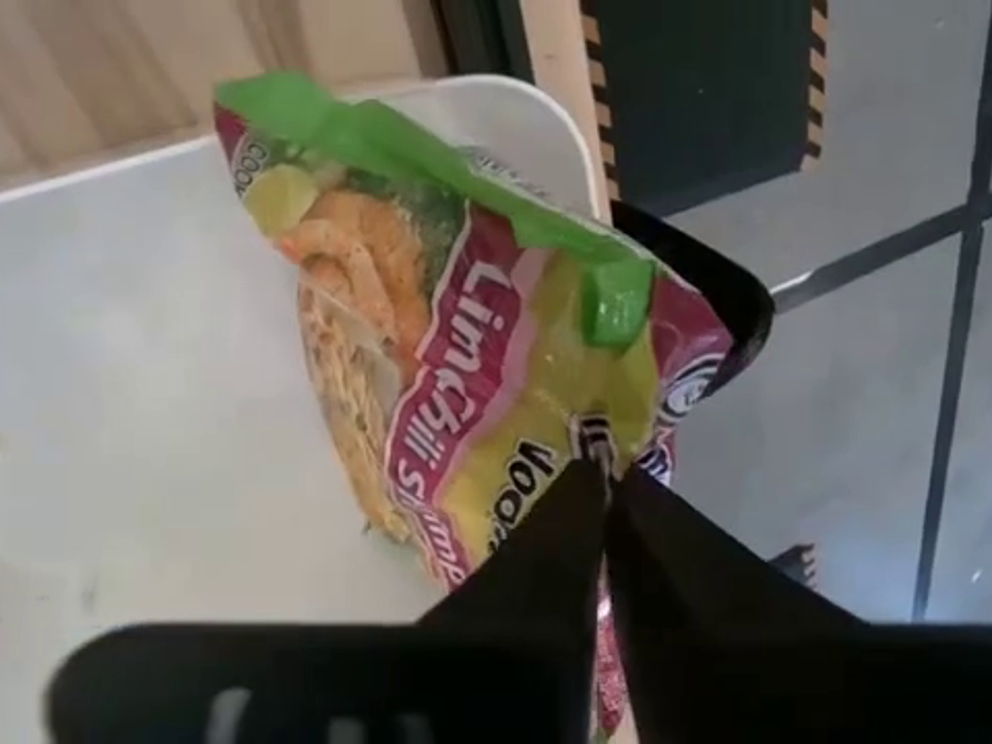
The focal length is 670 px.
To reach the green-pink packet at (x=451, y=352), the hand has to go left.
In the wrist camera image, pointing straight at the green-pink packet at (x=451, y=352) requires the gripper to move up.
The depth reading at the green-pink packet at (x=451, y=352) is 11 cm.
